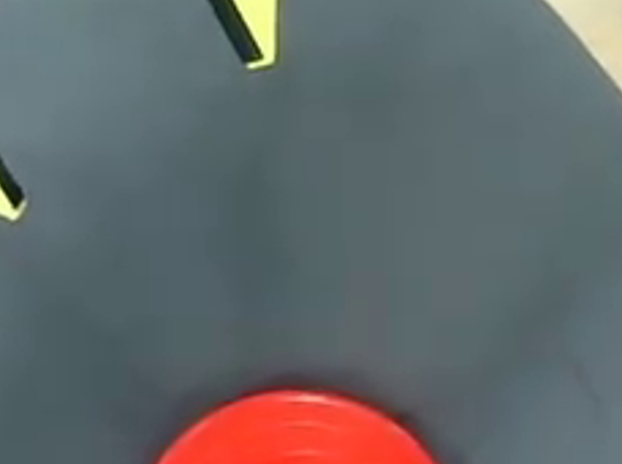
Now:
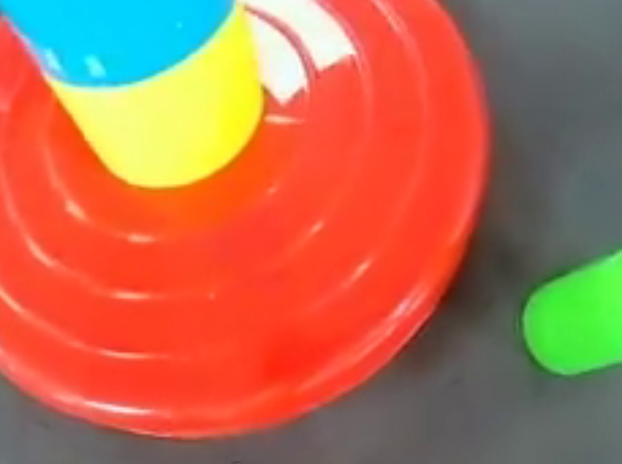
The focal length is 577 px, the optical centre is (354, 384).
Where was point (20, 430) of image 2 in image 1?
out of view
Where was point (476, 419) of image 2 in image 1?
out of view
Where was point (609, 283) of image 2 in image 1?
out of view
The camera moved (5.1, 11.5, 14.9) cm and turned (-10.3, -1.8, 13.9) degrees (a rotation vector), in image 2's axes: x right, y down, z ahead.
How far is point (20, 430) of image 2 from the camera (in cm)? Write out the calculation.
Same point in image 1: out of view, so can't triangulate
Estimated depth ≈ 15.1 cm
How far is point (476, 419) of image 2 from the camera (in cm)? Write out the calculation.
Same point in image 1: out of view, so can't triangulate
Estimated depth ≈ 15.9 cm
